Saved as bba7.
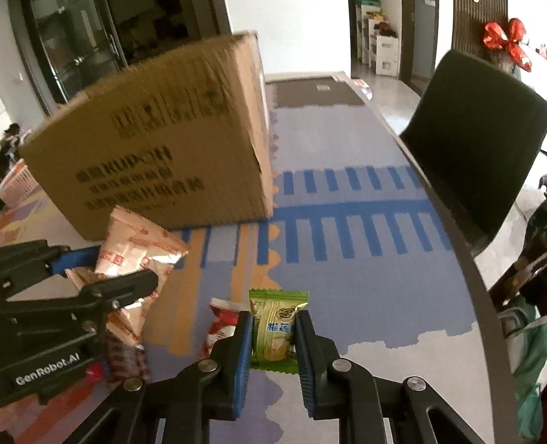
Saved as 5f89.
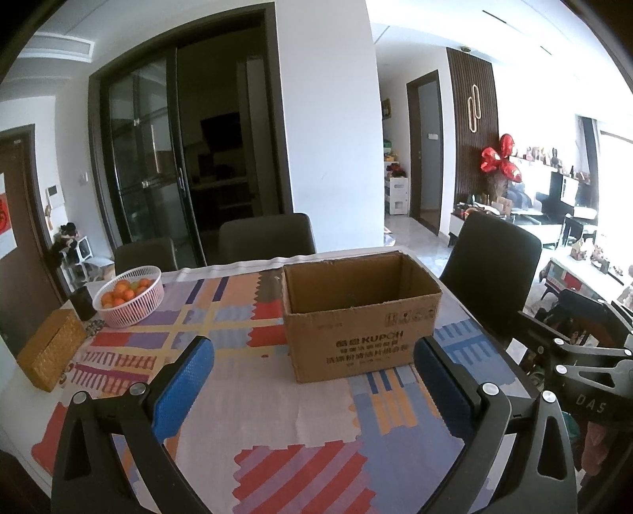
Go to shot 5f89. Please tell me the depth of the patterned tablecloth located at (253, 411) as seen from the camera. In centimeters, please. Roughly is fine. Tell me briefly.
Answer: Roughly 33 centimeters from the viewpoint.
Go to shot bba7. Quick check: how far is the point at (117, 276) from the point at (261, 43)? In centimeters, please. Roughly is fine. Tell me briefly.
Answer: Roughly 135 centimeters in a straight line.
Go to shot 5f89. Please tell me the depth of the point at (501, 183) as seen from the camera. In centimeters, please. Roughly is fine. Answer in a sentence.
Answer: The depth is 197 centimeters.
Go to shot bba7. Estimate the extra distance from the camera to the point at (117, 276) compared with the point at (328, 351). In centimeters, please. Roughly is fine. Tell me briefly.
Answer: Something like 4 centimeters.
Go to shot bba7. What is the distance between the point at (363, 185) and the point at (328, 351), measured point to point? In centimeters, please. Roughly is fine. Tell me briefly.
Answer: Looks like 20 centimeters.
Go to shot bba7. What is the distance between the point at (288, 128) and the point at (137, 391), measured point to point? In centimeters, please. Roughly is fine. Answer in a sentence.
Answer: It's about 35 centimeters.
